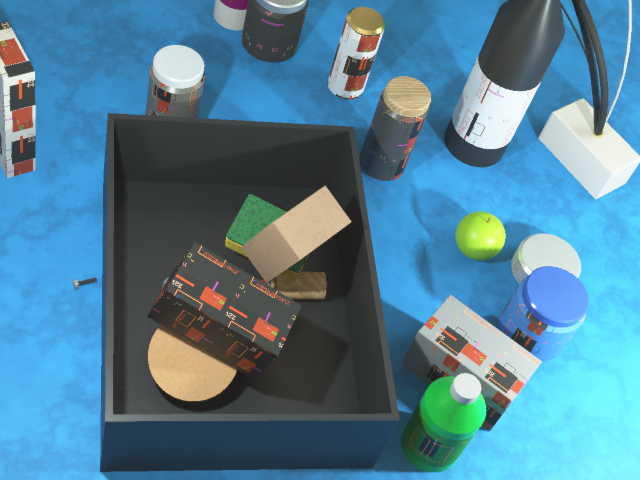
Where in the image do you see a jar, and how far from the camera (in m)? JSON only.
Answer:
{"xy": [395, 128], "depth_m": 1.416}

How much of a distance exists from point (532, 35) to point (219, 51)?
458mm

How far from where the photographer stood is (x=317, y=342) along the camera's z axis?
1335mm

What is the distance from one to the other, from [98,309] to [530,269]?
1.770ft

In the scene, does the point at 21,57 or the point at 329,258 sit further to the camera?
the point at 329,258

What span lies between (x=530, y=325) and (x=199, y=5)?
0.684 metres

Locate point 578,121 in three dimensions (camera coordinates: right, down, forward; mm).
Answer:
(360, -165, 1561)

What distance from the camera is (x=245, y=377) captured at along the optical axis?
1.289 metres

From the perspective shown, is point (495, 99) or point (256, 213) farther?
point (495, 99)

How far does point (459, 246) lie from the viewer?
1.439 meters

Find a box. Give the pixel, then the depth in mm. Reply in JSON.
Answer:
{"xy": [225, 311], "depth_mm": 1175}

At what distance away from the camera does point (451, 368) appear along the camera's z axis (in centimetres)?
128.5

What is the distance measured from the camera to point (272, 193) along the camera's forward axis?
1.453 metres

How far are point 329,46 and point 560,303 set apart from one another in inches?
21.47

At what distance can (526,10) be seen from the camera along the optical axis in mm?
1357

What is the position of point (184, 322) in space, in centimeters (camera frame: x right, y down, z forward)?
(-14.5, 8.8, 119.7)

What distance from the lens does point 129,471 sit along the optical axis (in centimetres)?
119.8

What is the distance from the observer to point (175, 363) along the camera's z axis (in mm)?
1236
